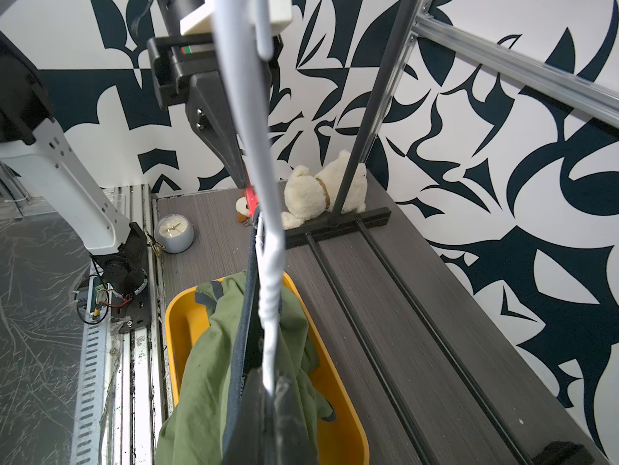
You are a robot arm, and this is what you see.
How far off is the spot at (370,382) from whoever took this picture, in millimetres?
512
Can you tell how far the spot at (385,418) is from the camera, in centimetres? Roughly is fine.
48
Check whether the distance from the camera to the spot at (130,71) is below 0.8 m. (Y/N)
Y
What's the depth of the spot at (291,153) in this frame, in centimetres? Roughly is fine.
85
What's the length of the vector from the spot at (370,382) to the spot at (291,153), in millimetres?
637
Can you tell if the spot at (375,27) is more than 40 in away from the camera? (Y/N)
N
